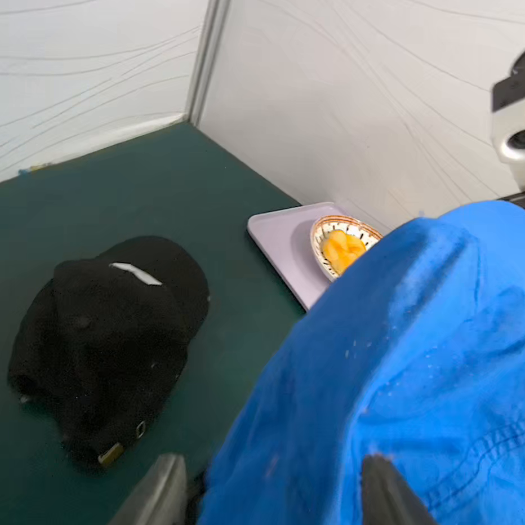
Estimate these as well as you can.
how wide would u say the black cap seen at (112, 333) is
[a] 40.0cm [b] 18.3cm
[b]

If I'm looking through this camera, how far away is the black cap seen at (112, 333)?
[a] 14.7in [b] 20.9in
[a]

